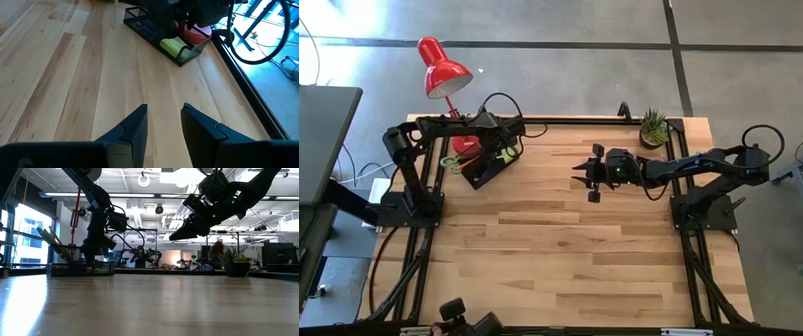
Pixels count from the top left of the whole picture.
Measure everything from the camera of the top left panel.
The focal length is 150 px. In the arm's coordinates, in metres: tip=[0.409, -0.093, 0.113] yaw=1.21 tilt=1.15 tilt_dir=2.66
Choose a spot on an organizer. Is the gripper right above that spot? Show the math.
Organizer: pixel (145, 28)
Where the gripper would land: (134, 162)
Offset right in the image ≈ -0.007 m (measured parallel to the ground, though from here the point appears right of the landing spot)
Offset up in the image ≈ 0.310 m
Image right, in the arm's axes = (cos(yaw), sin(yaw)) = (cos(1.21), sin(1.21)) = (0.353, 0.936)
Image up, in the arm's axes = (-sin(yaw), cos(yaw)) = (-0.936, 0.353)
Move = offset right * image right + offset up * image up = -0.007 * (0.353, 0.936) + 0.310 * (-0.936, 0.353) = (-0.293, 0.103) m
Goal = tip + move = (0.409, -0.093) + (-0.293, 0.103) = (0.116, 0.010) m
Distance to move = sqrt((-0.293)^2 + 0.103^2) = 0.311 m
Lined up (within 0.02 m)? 0.311 >= 0.02, so no
